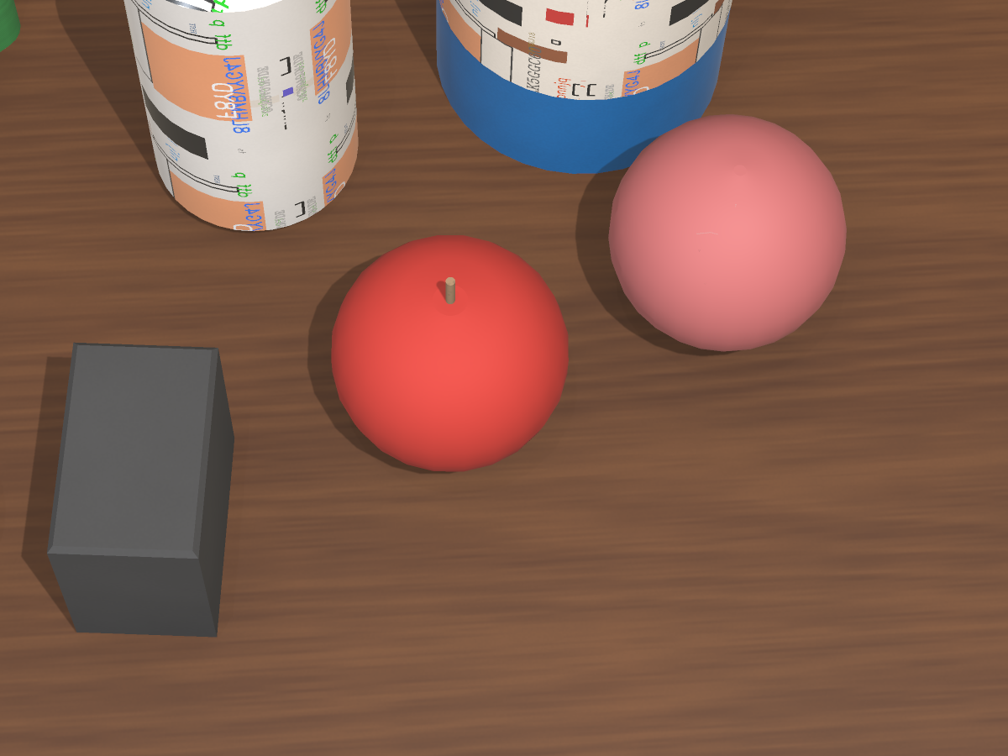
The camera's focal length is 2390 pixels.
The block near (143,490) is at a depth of 60.7 cm.
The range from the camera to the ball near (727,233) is 64.1 cm.
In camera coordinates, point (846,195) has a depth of 72.0 cm.
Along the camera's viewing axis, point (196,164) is 67.6 cm out.
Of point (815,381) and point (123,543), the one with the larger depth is point (815,381).
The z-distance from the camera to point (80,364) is 62.3 cm.
